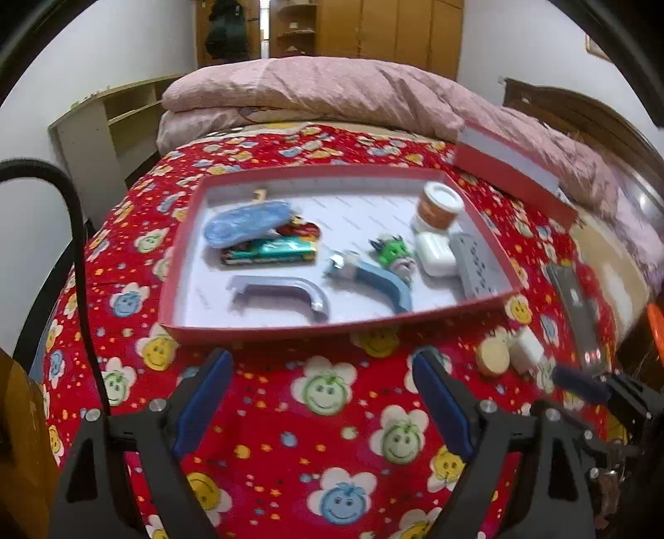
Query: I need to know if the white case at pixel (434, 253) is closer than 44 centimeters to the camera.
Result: Yes.
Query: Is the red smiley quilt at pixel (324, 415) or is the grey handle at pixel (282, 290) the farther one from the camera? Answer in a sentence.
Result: The grey handle is the farther one.
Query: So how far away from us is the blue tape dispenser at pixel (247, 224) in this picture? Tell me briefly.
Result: About 19.7 centimeters from the camera.
